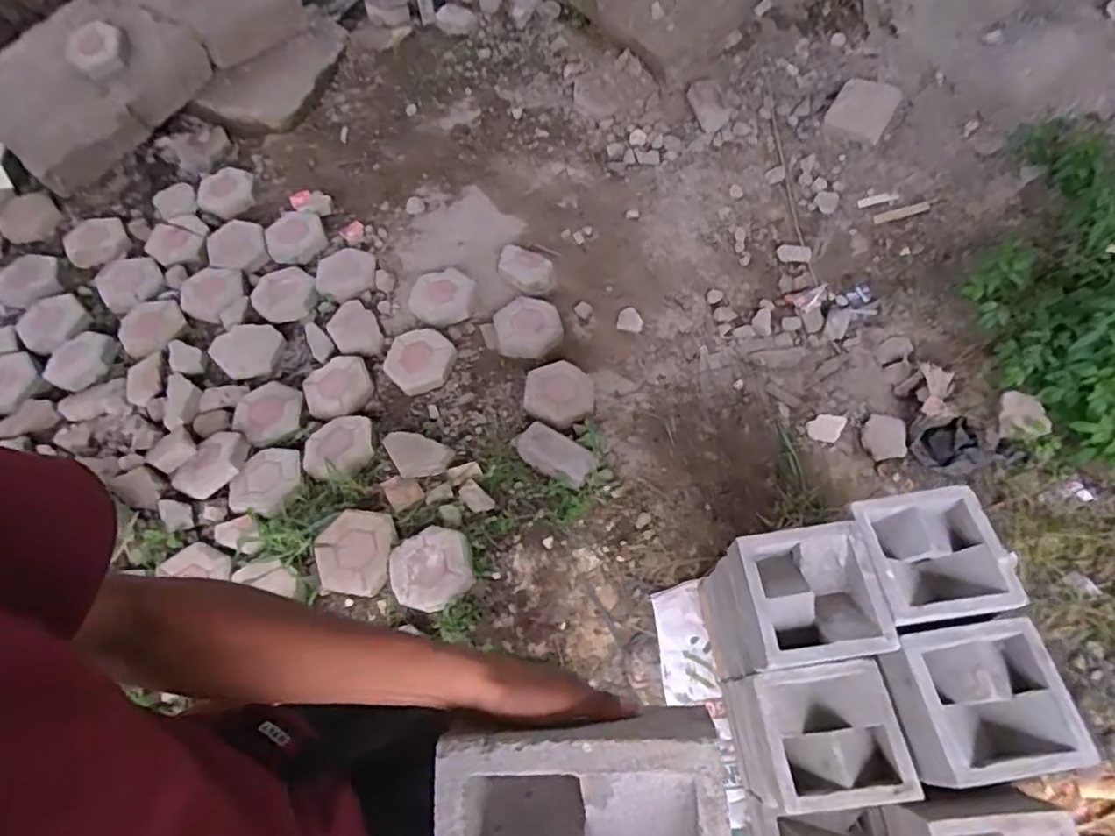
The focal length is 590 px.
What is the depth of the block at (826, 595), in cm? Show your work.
Edges: (737, 606), (880, 585)
True size ~ 23.5 cm
Size in the image = sqrt((880 - 737)**2 + (606 - 585)**2) = 145 px
Distance = focal length * true size / size in the image = 590 * 23.5 / 145 = 95.6 cm
